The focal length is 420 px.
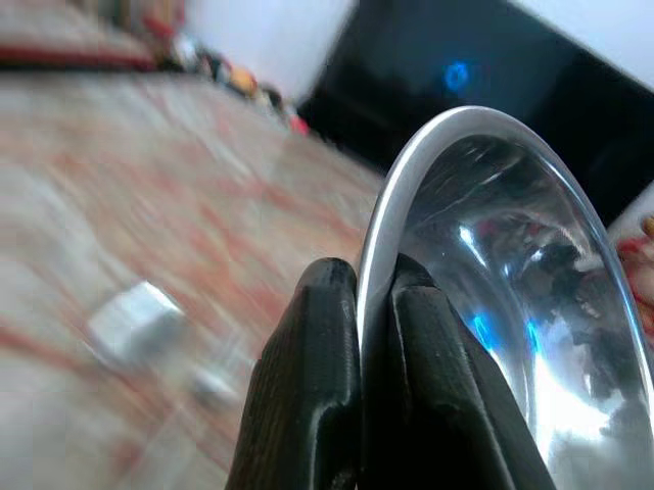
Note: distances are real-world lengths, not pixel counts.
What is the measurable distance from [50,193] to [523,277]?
0.332m

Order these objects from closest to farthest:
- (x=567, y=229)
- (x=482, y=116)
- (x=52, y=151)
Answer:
(x=482, y=116), (x=567, y=229), (x=52, y=151)

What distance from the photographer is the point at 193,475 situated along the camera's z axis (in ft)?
0.636

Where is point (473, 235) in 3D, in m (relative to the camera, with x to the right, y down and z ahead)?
(0.057, -0.005, 0.166)

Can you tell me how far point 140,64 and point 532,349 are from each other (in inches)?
34.47

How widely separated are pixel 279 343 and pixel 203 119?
655 millimetres

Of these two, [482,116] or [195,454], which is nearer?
[482,116]

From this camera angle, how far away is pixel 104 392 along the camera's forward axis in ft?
0.675

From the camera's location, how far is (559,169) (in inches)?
6.12

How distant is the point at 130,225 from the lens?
33.0 centimetres

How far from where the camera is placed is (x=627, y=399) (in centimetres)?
17.2

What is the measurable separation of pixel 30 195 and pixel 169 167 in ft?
0.530

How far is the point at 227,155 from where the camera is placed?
0.568 m

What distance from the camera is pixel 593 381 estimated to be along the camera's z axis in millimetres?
178

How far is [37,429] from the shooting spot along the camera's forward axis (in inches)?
7.03

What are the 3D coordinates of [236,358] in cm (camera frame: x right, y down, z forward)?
(-5.9, 7.1, 26.5)

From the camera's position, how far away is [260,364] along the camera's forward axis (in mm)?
67

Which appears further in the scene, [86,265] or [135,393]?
[86,265]

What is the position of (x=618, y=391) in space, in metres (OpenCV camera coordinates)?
(0.121, 0.060, 0.174)

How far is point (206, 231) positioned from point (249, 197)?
11.7cm

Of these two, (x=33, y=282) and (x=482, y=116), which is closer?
(x=482, y=116)

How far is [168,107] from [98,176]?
0.293 m

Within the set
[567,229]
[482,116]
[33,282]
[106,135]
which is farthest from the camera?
[106,135]
